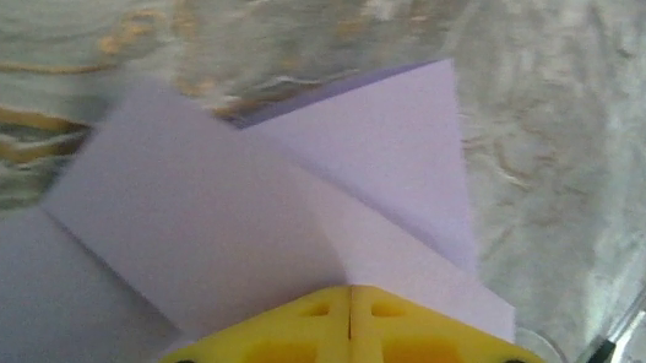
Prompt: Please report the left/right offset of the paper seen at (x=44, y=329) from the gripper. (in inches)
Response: left by 1.7

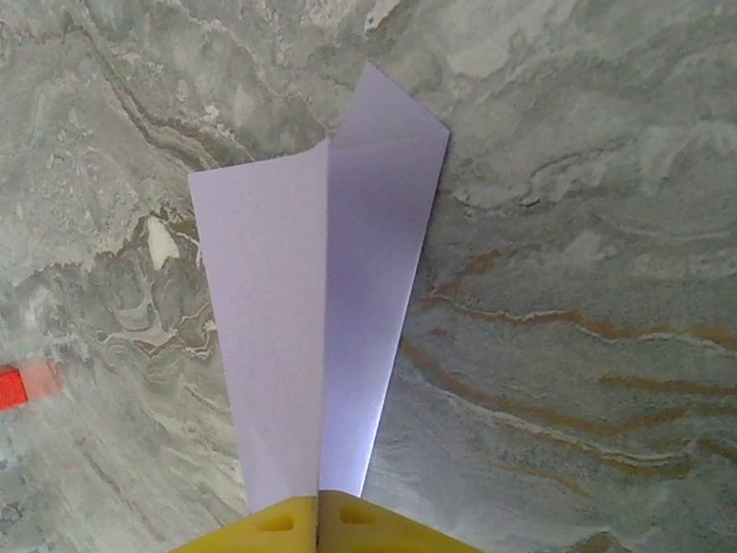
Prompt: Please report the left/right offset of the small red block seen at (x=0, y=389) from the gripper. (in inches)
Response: left by 10.2

